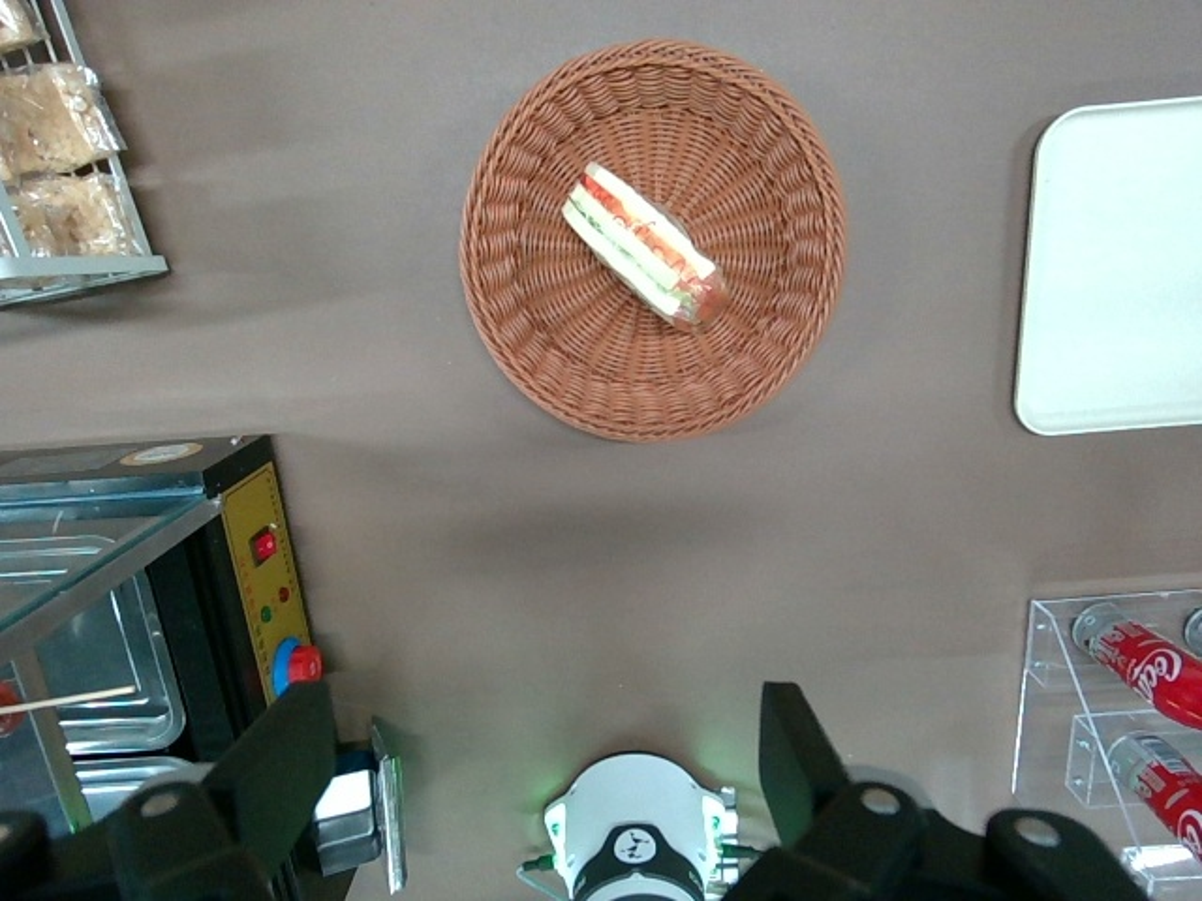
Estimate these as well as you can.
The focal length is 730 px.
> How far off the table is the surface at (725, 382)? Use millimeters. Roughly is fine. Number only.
33
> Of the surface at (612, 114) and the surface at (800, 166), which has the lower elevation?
surface at (612, 114)
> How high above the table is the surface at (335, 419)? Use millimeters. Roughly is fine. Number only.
0
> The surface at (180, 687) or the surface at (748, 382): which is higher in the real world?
surface at (180, 687)
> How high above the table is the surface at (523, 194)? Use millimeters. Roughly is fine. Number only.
20
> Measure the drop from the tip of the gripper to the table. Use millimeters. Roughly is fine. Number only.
490
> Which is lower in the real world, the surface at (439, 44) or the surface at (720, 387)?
surface at (439, 44)
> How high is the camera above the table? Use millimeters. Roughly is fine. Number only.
631
